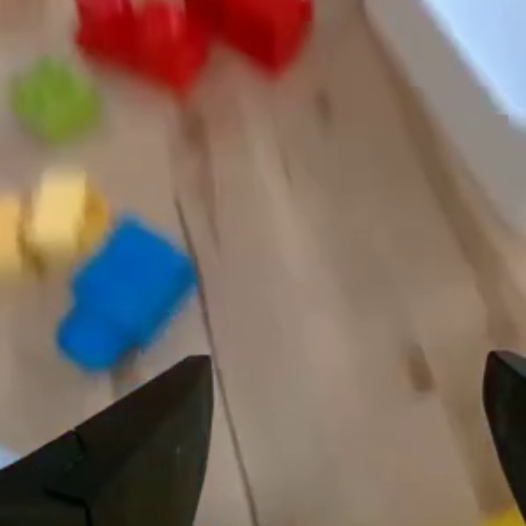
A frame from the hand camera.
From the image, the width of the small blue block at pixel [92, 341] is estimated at 26 mm.
